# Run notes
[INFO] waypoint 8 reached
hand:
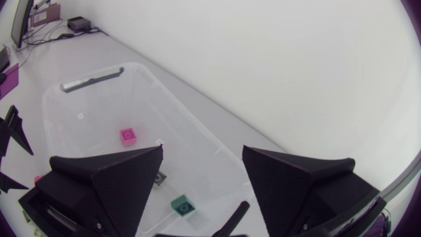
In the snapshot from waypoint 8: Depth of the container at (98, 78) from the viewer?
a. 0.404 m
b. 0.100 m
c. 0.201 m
c. 0.201 m

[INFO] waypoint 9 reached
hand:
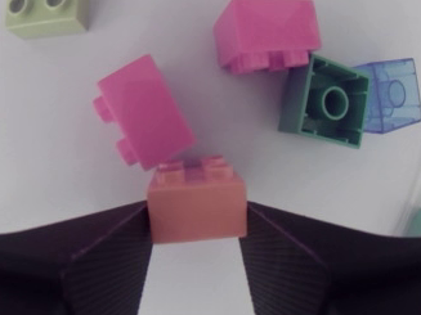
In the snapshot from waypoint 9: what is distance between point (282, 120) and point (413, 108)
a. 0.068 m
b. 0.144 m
a. 0.068 m

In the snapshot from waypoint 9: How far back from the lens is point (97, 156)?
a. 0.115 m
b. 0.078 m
a. 0.115 m

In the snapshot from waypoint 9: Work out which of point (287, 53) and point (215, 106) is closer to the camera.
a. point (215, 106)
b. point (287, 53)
b. point (287, 53)

